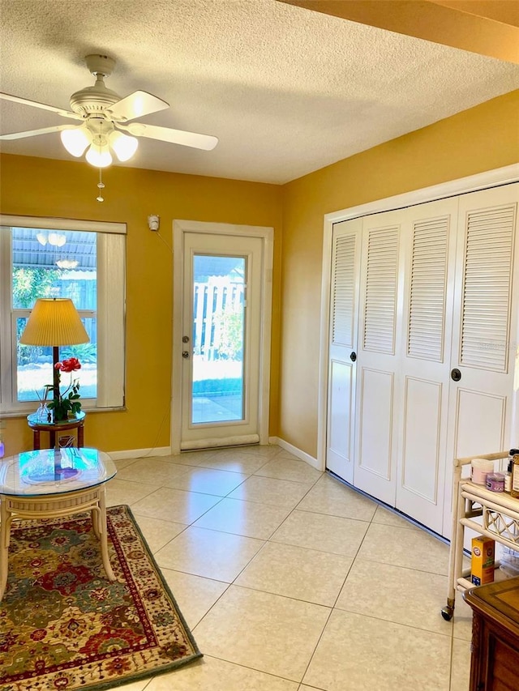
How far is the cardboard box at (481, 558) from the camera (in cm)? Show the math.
Edge pixels: (481, 536), (480, 585)
True span ≈ 21.0 cm
Span in the image = sqrt((481 - 480)^2 + (585 - 536)^2) = 49 px
Focal length ≈ 480 px
Distance = focal length * true span / span in the image = 480 * 21.0 / 49 = 205.7 cm
